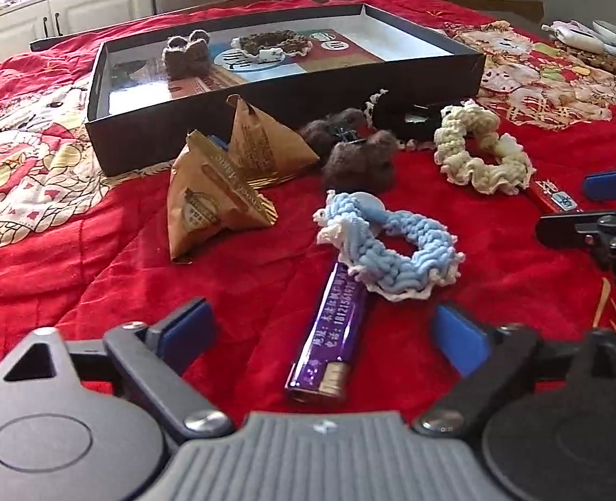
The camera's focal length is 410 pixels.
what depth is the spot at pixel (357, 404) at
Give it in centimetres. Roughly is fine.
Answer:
14 centimetres
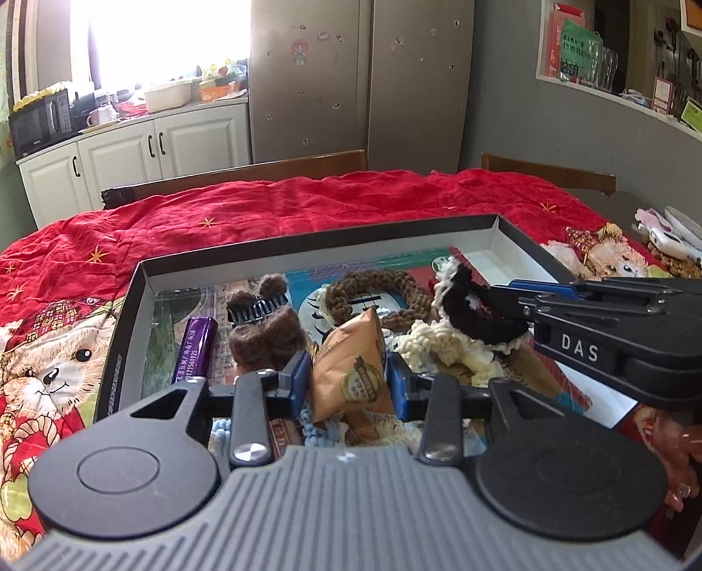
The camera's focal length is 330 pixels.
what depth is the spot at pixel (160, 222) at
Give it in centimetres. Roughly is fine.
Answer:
33 centimetres
